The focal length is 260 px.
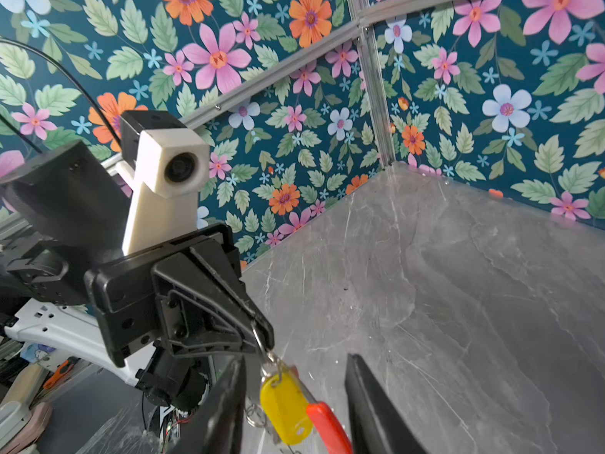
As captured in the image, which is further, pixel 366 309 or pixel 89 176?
pixel 366 309

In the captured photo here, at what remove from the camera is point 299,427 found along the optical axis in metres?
0.14

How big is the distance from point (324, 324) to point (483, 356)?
0.26 metres

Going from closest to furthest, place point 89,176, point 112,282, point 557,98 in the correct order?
point 112,282 < point 89,176 < point 557,98

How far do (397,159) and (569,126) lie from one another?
1.495 feet

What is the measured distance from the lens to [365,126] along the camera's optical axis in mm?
834

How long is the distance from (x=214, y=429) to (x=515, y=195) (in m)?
0.73

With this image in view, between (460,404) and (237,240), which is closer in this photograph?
(460,404)

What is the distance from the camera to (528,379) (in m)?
0.37

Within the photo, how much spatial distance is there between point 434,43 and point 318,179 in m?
0.43

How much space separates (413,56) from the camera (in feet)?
2.05

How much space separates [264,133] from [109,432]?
2.370 feet

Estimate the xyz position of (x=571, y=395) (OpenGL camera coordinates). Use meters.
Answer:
(0.336, -0.198, -0.341)

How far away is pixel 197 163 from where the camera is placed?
15.3 centimetres

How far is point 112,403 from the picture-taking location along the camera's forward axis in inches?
22.90

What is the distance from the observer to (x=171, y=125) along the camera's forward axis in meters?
0.15

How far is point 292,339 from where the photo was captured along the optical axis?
53.7cm

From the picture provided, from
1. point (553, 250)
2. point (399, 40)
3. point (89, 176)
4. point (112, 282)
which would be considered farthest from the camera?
point (399, 40)

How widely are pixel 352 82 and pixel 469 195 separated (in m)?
0.43

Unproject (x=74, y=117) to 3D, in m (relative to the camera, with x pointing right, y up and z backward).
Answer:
(-0.468, 0.211, -0.510)

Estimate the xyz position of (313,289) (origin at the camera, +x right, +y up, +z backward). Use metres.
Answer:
(0.025, -0.136, -0.607)

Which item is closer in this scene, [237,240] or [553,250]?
[553,250]

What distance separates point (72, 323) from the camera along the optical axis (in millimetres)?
391
